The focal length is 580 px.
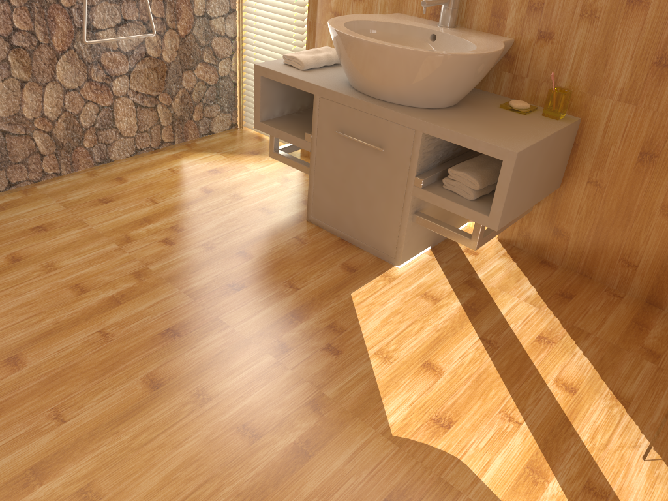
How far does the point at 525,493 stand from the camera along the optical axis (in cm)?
137

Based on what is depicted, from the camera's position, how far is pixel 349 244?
2.28 metres

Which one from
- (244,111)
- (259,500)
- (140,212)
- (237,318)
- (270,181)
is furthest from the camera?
(244,111)

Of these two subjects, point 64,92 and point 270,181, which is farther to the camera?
point 270,181

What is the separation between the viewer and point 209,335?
5.76 ft

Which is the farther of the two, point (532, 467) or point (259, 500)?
point (532, 467)

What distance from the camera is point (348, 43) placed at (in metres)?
1.92

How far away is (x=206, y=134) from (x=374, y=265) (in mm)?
1405

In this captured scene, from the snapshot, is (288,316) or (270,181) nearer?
(288,316)

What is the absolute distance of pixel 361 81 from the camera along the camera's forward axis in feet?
6.57

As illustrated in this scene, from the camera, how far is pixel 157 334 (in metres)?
1.74

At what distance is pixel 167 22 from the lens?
2.64 meters

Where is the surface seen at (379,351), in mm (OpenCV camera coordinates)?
(140, 306, 1757)

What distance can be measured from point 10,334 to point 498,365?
1.45m

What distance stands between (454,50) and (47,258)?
1620 millimetres

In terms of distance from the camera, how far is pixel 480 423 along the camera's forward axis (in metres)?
1.54

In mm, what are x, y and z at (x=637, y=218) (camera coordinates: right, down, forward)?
(1052, -112, 2008)

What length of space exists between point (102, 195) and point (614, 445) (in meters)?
2.10

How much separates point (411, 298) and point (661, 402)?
0.80 meters

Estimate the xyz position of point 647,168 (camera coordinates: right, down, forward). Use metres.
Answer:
(1.05, -0.27, 1.93)

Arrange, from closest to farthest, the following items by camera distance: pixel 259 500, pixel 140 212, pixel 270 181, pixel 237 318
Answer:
pixel 259 500, pixel 237 318, pixel 140 212, pixel 270 181

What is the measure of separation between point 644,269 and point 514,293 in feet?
1.52

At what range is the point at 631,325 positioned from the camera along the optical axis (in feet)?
6.46
